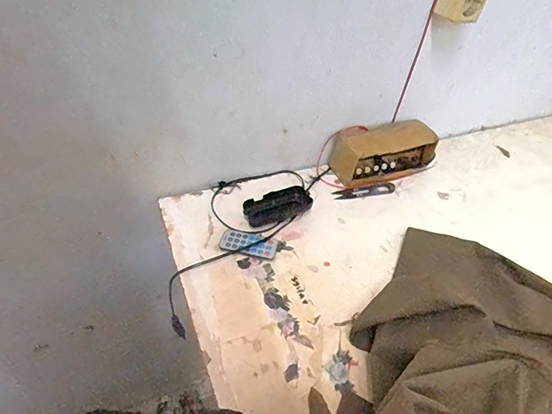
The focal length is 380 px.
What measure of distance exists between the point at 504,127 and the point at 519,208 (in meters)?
0.277

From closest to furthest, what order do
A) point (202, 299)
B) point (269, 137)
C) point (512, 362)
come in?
point (512, 362) → point (202, 299) → point (269, 137)

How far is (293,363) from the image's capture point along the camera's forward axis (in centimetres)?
45.7

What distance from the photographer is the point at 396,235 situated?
0.613 m

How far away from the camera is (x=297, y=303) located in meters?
0.513

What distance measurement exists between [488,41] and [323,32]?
0.337 metres

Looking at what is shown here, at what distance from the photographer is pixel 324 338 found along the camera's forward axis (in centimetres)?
48.1

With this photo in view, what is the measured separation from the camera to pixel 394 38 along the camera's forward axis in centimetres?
60.6

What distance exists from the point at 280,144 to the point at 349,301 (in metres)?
0.288

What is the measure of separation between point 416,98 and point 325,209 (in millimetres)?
277

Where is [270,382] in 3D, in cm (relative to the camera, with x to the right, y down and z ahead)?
(-0.7, 20.2, 43.9)

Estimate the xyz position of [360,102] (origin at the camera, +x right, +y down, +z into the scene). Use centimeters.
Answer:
(14.7, -18.1, 66.1)

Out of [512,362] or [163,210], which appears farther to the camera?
[163,210]

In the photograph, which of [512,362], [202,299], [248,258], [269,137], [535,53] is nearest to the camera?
[512,362]

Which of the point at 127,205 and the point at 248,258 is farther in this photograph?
the point at 127,205

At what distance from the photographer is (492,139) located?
0.825 meters

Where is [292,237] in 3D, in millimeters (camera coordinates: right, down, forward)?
(25, 48, 589)

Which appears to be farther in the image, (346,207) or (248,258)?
(346,207)

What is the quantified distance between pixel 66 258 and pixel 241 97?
1.310 ft

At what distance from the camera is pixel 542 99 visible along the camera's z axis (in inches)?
34.08

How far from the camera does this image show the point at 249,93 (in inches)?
22.59

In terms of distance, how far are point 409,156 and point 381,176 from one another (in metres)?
0.060

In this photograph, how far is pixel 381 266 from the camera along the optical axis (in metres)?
0.571
